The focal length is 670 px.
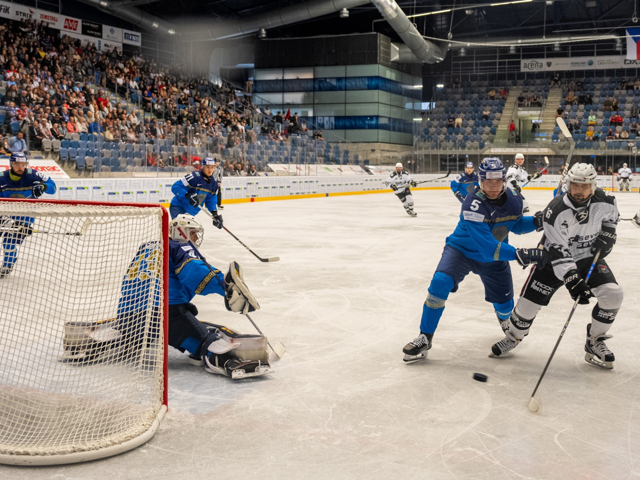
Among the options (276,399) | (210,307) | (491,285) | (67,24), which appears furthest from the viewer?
(67,24)

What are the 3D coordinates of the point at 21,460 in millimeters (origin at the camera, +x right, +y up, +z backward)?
(-1213, -895, -2709)

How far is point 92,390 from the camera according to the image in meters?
3.48

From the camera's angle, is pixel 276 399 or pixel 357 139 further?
pixel 357 139

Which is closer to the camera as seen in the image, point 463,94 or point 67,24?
point 67,24

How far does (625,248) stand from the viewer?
971 centimetres

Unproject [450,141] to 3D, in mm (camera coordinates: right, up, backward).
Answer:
(5830, 4382, -29960)

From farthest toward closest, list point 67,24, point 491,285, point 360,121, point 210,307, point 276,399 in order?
point 360,121 > point 67,24 > point 210,307 > point 491,285 > point 276,399

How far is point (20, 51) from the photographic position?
1837 centimetres

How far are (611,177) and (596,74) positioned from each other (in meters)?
11.1

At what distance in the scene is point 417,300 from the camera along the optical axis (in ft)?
20.1

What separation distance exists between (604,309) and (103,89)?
61.0 feet

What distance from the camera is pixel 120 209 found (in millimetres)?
3024

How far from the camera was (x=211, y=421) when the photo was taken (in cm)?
316

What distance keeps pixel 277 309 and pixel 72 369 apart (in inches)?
81.2

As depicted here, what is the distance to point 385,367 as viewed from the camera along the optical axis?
160 inches

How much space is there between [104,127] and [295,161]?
767 cm

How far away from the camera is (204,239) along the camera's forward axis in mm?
10395

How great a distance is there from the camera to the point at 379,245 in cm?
998

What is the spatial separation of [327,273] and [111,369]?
3.89 metres

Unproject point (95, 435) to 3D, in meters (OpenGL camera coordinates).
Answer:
(-0.99, -0.86, -2.95)

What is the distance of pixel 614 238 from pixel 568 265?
0.30 m

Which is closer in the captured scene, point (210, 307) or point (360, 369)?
point (360, 369)
